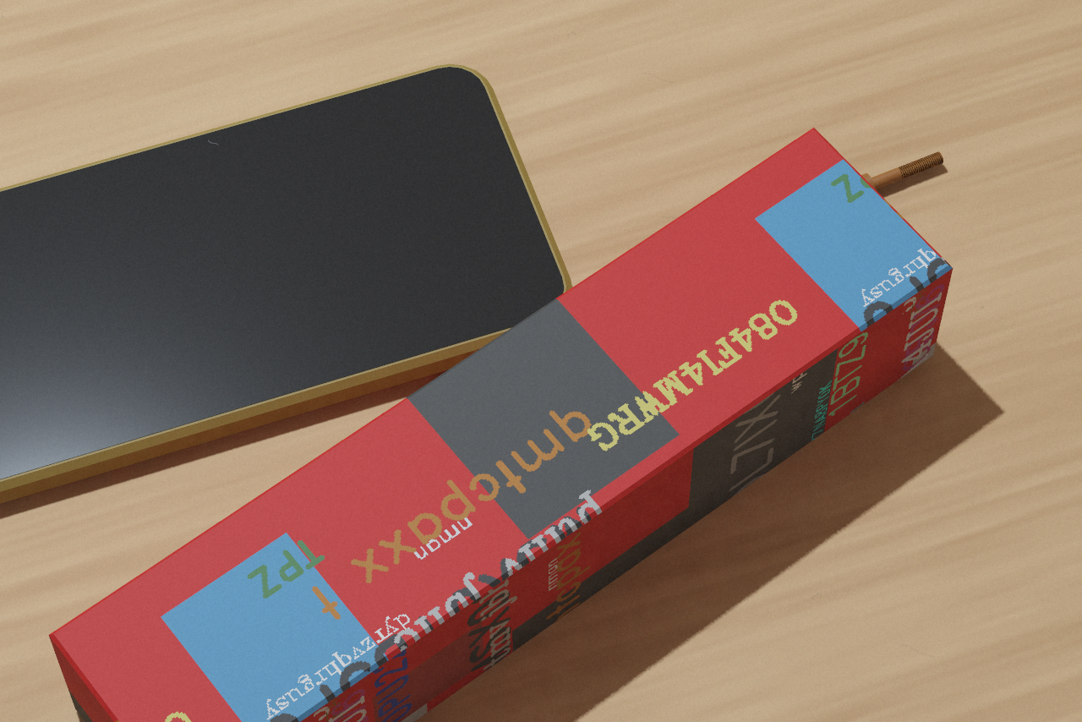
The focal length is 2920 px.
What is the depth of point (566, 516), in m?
0.581
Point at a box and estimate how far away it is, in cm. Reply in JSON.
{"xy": [529, 466], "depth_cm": 58.6}
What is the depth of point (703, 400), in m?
0.594
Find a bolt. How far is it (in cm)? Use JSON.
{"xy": [904, 171], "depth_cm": 66.2}
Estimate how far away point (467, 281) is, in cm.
64.3
